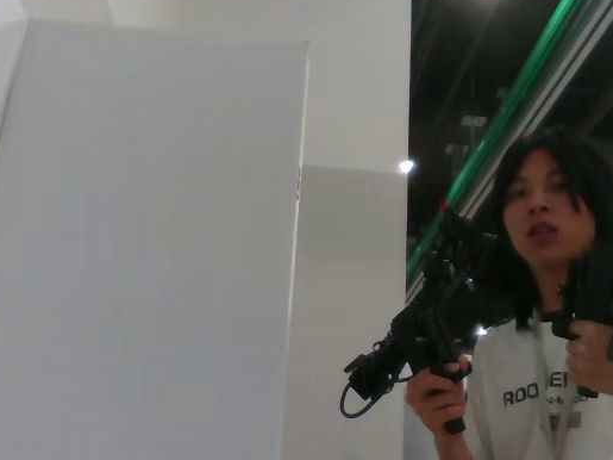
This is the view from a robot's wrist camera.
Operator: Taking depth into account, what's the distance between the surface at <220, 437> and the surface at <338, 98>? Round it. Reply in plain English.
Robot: Around 149 centimetres, point to point.
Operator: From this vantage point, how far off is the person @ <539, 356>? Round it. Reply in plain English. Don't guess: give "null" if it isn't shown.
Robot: Maybe 110 centimetres.
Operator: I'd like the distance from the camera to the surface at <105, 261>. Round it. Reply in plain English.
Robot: Close to 87 centimetres.
